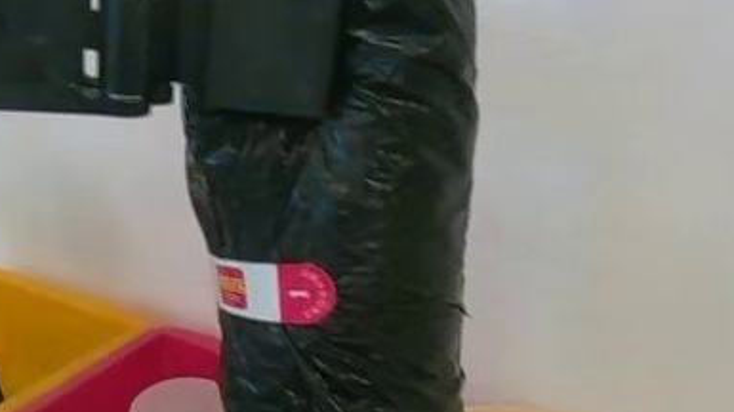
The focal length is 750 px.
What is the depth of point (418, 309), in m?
0.124
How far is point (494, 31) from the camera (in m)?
0.300
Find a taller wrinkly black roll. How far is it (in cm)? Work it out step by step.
Pixel: (346, 409)
Opposite edges: (207, 236), (464, 231)
Size in pixels = √((464 - 207)² + (236 - 231)²) = 257 px
Actual size ≈ 4.3 cm
Distance = focal length · actual size / size in pixels = 750 · 4.3 / 257 = 12.5 cm
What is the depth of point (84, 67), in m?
0.100
